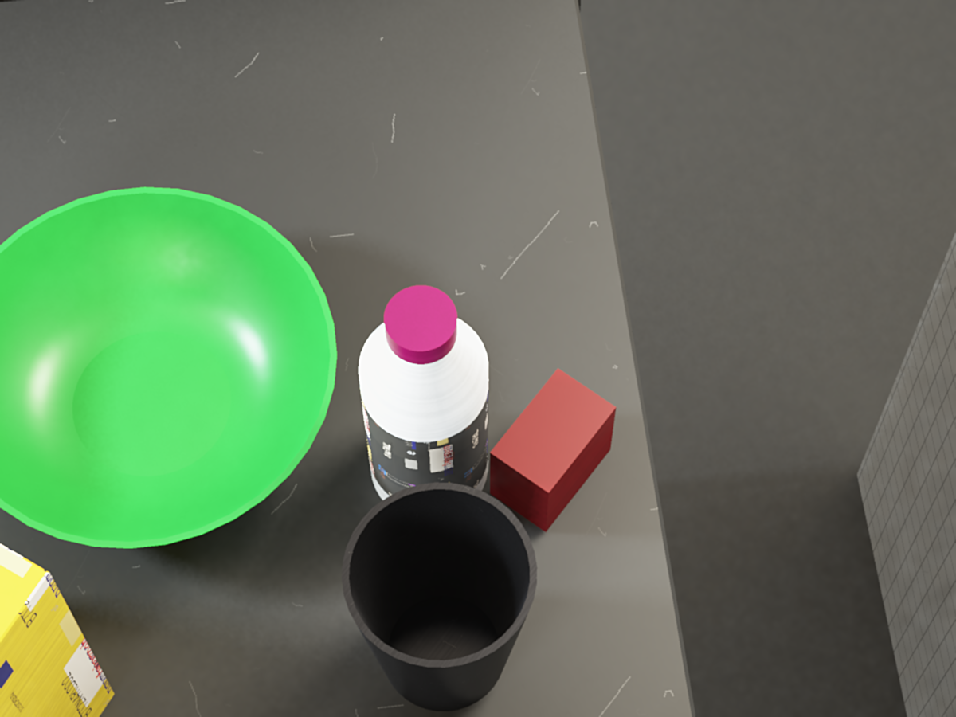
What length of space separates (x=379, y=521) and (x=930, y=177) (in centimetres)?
128.1

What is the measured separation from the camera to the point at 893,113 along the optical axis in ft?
6.932

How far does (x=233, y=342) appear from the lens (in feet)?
3.461

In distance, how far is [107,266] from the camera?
1.056 m

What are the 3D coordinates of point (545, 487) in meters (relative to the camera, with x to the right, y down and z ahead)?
(0.030, 0.057, 0.975)

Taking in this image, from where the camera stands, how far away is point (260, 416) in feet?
3.396

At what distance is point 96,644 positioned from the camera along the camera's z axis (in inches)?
39.21

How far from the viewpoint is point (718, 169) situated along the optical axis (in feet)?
6.846

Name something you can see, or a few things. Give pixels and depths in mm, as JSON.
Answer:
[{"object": "cup", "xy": [440, 590], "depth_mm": 996}, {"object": "bottle", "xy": [425, 395], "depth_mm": 910}]

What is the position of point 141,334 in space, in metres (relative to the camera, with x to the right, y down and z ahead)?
(-0.163, -0.011, 1.058)

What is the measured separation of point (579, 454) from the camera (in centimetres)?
98.3

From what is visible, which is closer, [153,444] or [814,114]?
[153,444]

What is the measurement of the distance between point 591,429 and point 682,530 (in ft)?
3.148

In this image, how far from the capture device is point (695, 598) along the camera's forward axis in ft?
6.243

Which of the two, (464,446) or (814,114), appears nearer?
(464,446)

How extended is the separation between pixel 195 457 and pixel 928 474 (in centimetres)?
82.2

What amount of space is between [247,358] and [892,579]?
0.949 metres

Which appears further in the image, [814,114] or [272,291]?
[814,114]
